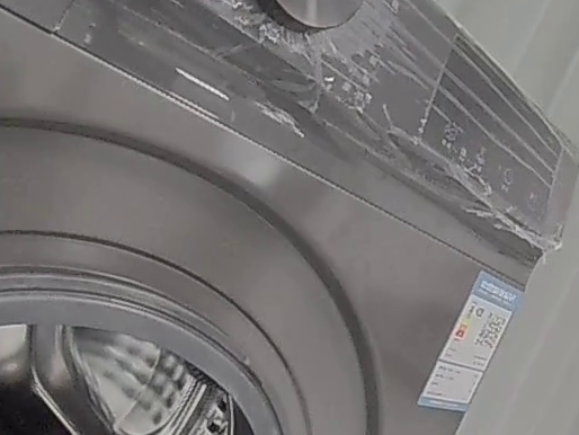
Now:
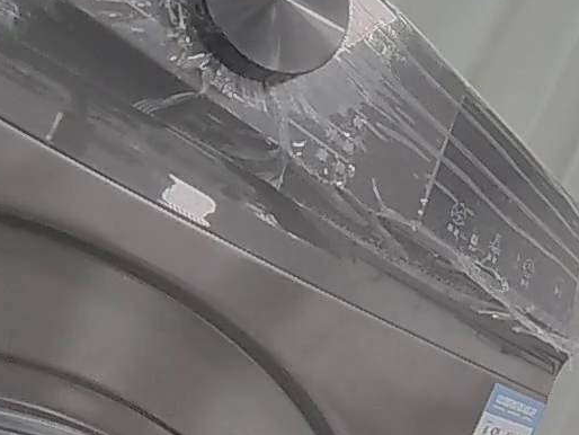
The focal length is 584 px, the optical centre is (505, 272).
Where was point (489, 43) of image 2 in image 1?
out of view
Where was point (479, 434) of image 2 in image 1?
[466, 313]
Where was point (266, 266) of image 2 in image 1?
[302, 170]
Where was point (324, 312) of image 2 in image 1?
[346, 207]
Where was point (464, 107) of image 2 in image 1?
[456, 45]
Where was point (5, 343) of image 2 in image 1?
[109, 231]
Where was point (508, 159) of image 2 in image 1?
[492, 86]
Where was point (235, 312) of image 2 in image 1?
[280, 206]
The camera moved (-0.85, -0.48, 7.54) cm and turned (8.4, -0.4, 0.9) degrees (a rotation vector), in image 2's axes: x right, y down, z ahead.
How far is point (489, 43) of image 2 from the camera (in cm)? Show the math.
Match in image 1: out of view, so can't triangulate
Depth by eye ≈ 96.5 cm
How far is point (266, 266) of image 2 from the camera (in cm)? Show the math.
Match in image 1: (302, 170)
Lens distortion: too large to triangulate
Depth by eye ≈ 21.6 cm
